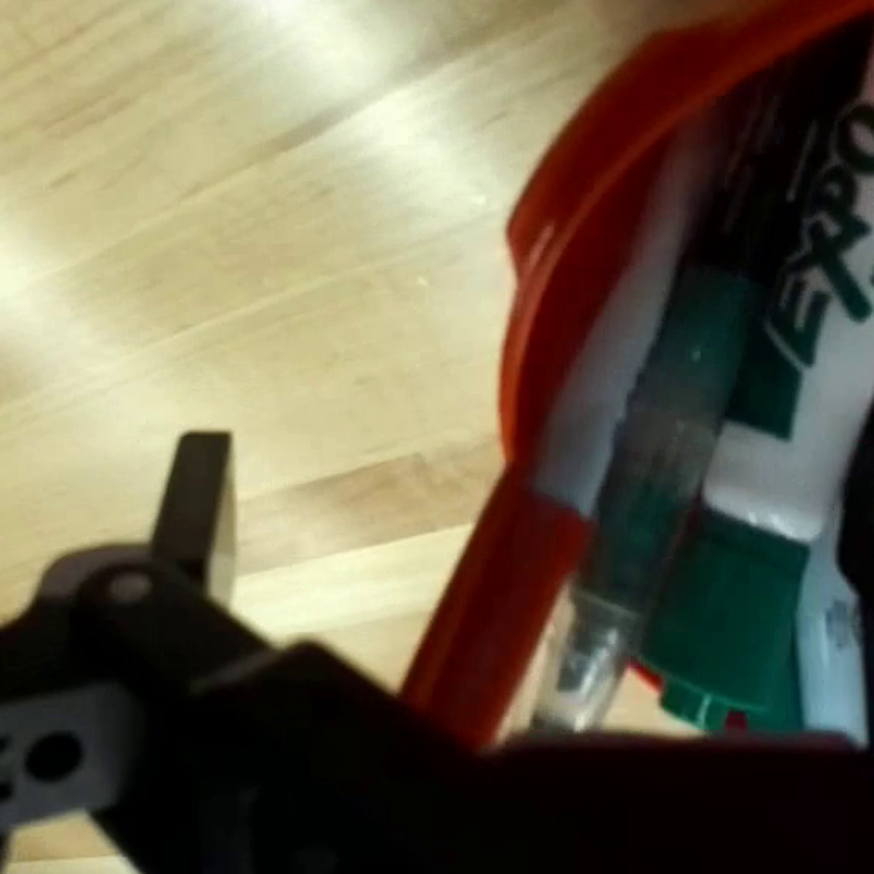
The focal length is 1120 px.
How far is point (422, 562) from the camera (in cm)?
29.3
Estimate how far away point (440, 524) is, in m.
0.28
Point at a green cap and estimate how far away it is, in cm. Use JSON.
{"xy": [724, 612], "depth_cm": 15.7}
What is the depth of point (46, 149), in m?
0.24
